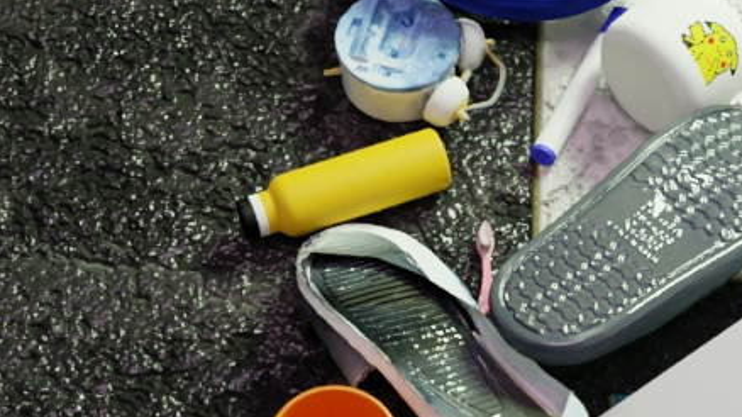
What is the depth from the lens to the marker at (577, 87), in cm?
111.9
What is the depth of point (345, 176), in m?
1.04
